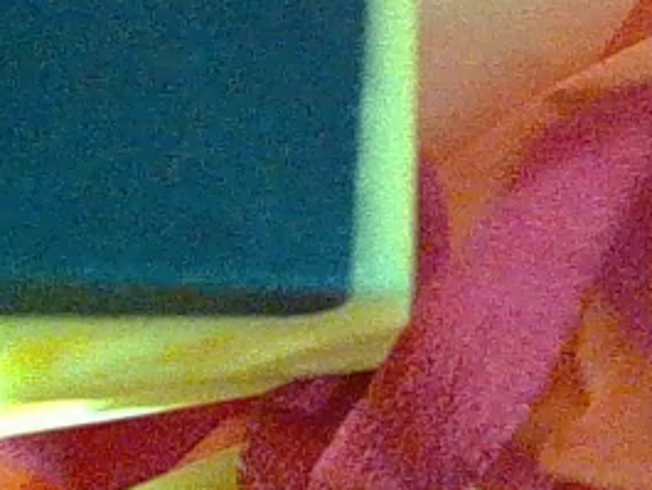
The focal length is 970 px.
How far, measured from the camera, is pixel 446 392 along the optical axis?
7.5 cm

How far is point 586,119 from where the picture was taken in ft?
0.380

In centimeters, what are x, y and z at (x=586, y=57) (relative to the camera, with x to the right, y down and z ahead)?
(3.2, -2.3, 11.8)

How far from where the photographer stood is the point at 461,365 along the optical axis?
0.253 feet

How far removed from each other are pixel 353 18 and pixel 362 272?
0.54 inches

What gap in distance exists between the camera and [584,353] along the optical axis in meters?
0.133

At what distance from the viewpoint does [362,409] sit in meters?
0.073

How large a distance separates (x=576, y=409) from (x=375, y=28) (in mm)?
93

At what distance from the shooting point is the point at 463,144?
0.117m

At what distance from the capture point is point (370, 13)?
0.053 m

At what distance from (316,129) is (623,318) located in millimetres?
96

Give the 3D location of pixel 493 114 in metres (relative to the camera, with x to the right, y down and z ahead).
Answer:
(0.020, -0.016, 0.117)

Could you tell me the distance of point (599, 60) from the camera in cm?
11.9

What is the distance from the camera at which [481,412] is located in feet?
0.244

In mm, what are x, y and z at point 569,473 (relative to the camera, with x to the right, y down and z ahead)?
(33, 31, 137)
